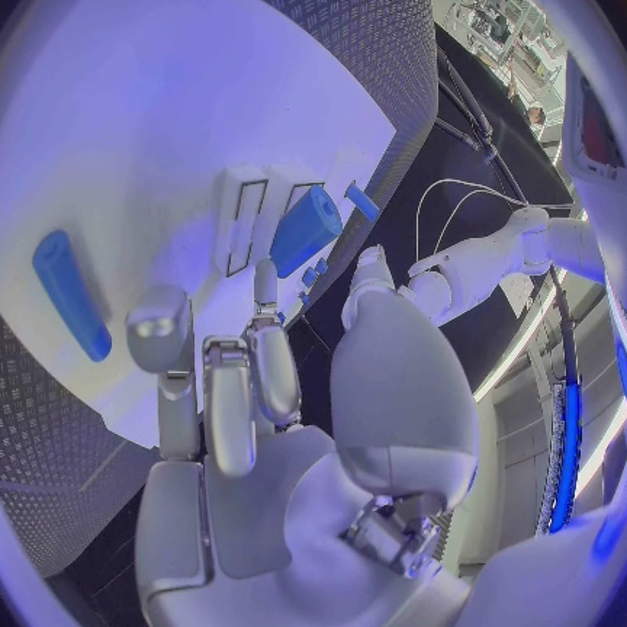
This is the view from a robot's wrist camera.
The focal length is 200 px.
- So how far away from us is the blue cylinder in this picture?
- 11.3 centimeters
- How long would the blue cylinder be if I held it up to a ruler?
- 5.1 centimeters
